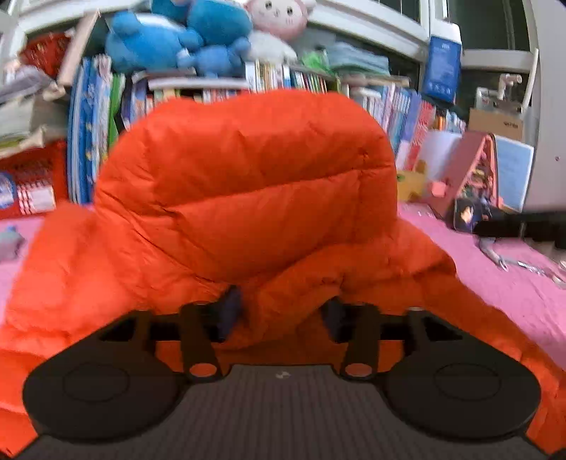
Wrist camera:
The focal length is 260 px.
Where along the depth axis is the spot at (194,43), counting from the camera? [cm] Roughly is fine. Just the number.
40
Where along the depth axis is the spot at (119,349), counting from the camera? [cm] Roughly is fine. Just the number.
6
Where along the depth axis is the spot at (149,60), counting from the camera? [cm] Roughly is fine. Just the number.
37
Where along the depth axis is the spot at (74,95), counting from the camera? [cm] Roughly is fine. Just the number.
31
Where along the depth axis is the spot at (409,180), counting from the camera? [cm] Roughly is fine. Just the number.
65
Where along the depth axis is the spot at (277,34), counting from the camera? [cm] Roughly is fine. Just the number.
50
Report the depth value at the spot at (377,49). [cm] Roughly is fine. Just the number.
65
